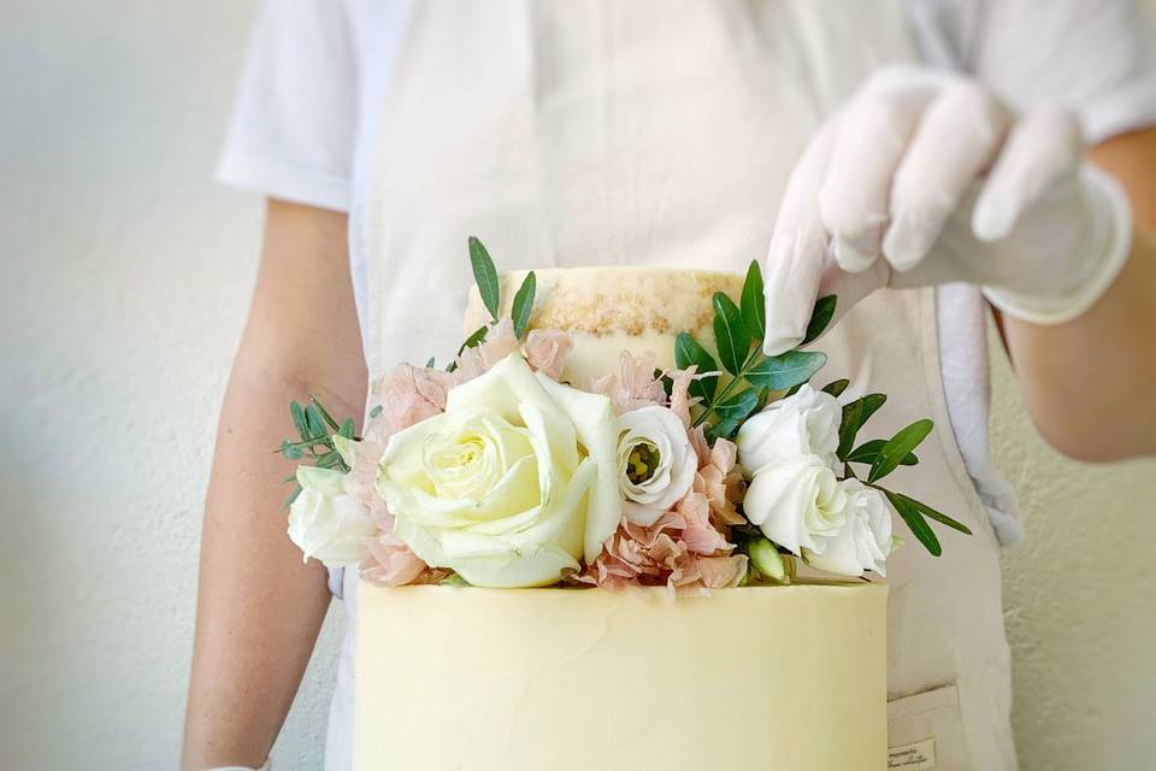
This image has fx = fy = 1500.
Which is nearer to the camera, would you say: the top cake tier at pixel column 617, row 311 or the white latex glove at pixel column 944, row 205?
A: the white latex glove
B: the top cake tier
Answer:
A
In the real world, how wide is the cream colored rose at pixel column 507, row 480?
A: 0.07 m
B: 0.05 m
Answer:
A
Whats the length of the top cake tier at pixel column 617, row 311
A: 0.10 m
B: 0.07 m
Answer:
A
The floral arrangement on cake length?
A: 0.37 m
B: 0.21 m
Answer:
B
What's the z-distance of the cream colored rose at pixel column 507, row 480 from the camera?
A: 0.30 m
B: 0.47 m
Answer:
B
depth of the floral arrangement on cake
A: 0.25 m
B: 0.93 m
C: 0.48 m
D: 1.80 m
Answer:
C
